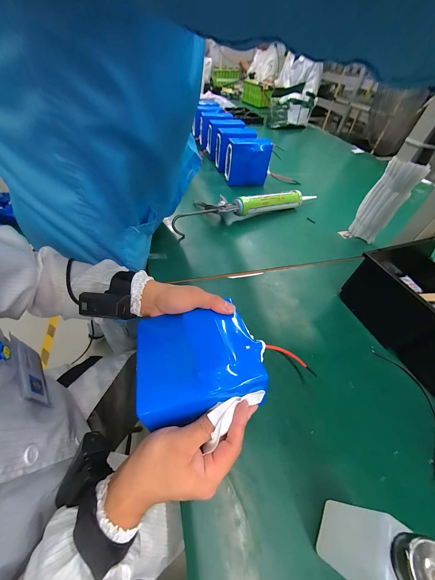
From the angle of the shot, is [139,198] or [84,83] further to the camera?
[139,198]

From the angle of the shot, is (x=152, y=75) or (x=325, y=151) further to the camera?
(x=325, y=151)

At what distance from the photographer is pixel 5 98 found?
21.4 centimetres

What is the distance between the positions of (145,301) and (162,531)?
352 millimetres

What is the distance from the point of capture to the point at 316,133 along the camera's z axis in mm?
1380

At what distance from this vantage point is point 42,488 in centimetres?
21.9

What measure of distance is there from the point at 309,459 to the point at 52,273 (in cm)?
44.9

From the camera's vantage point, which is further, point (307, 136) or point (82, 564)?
point (307, 136)

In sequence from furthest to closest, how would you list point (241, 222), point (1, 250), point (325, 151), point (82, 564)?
point (325, 151) > point (241, 222) > point (1, 250) > point (82, 564)

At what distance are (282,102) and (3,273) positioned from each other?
1588 millimetres

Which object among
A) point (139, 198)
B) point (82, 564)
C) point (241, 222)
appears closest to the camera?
point (82, 564)

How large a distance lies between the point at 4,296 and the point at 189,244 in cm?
40.2

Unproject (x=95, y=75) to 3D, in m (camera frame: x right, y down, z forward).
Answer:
(-0.112, -0.194, 0.198)

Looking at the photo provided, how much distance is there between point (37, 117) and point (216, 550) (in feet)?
1.623

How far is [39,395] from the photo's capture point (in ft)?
0.942

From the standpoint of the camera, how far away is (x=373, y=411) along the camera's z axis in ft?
1.118

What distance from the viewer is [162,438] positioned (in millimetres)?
209

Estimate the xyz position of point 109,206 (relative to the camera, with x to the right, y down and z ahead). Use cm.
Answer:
(-16.6, -12.7, 32.9)

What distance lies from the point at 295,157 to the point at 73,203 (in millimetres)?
1021

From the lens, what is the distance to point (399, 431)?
32.5 cm

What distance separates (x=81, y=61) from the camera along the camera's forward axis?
0.187 meters

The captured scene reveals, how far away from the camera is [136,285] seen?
0.308 meters

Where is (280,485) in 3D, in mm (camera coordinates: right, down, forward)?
(79, 249, 272)
